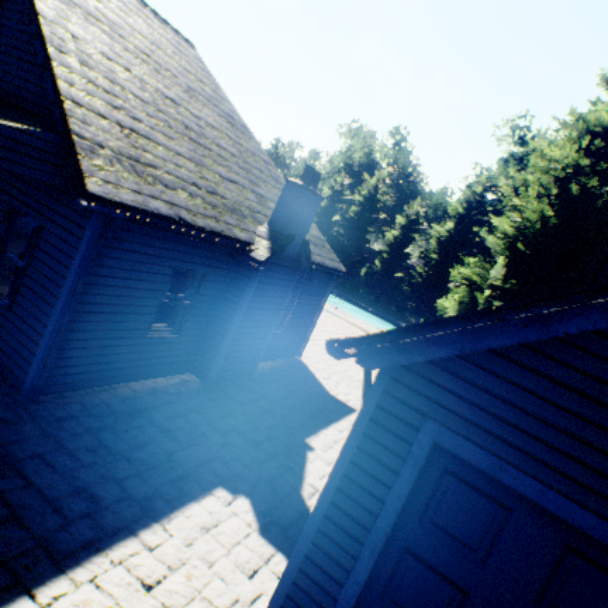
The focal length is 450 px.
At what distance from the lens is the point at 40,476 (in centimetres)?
587

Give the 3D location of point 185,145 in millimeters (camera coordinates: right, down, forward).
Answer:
(-2548, -3398, 9299)

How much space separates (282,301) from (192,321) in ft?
9.06

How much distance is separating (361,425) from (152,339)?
5.65 metres

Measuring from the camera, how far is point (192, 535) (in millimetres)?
6120

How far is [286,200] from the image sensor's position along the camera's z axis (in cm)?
1057

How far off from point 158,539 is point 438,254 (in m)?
44.1

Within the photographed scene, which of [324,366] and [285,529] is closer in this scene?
[285,529]

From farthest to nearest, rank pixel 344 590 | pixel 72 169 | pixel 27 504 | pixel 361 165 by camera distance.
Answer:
pixel 361 165
pixel 72 169
pixel 27 504
pixel 344 590

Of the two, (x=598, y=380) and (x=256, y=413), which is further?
(x=256, y=413)

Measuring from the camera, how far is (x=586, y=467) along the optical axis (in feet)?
13.4

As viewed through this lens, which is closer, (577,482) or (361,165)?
(577,482)

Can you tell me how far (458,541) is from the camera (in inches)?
179

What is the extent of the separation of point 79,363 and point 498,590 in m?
6.79

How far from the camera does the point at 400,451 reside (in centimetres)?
474

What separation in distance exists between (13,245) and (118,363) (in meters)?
8.46

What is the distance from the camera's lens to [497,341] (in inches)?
154

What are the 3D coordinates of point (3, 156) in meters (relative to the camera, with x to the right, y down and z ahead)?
(-4.03, -1.98, 5.79)

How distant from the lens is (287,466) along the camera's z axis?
8.85m

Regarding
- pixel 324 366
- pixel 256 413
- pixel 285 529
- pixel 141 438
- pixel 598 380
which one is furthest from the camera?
pixel 324 366

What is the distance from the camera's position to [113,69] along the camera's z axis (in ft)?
26.5

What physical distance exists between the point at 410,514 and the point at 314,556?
1179 millimetres

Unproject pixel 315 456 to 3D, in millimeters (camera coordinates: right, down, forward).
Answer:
(235, 3150, 9743)
